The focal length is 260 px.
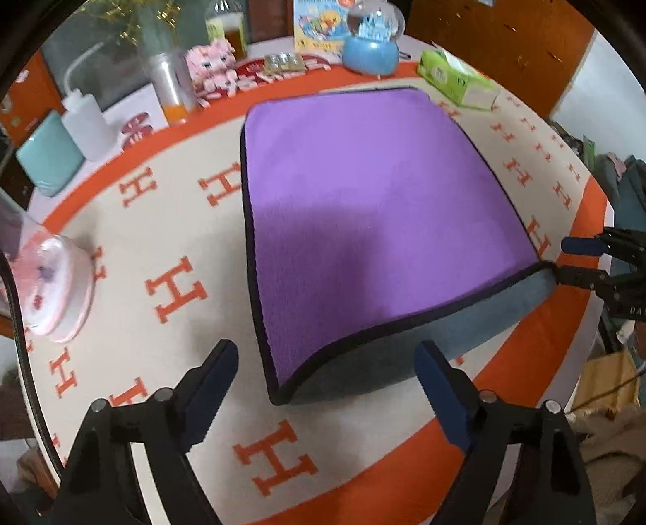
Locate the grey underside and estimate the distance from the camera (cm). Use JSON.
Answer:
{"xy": [469, 321], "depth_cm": 16.6}

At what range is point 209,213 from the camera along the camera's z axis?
0.692 feet

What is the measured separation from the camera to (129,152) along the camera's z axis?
25.6cm

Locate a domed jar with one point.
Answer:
(56, 285)

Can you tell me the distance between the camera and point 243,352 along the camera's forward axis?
163 millimetres

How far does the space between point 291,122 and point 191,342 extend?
0.246 m

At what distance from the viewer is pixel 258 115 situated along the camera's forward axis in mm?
264

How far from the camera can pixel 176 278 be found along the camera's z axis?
183mm

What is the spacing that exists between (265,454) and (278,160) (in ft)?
0.819

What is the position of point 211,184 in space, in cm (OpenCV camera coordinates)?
(-10.9, -7.8, 22.6)

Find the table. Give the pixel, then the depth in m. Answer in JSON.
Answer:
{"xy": [283, 487], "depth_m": 0.122}

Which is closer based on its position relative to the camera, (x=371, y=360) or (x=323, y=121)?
(x=371, y=360)

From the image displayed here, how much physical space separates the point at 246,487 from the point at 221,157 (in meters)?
0.301

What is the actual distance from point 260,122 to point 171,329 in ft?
0.776

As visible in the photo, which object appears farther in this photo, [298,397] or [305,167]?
[305,167]

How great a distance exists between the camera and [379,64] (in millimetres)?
325

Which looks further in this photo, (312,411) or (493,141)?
(493,141)

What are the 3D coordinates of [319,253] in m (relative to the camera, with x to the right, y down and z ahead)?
(-0.002, -0.007, 0.192)

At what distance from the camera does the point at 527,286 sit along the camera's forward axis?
173mm

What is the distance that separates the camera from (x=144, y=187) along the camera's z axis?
0.225m
